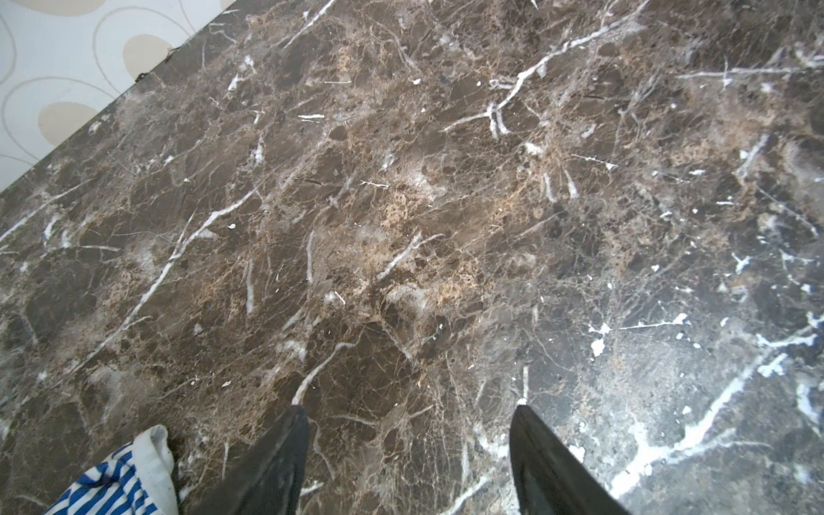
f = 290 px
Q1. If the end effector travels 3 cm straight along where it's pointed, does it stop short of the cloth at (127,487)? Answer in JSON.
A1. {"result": true}

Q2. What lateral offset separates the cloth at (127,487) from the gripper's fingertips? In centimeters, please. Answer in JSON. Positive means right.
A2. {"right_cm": -18.8}

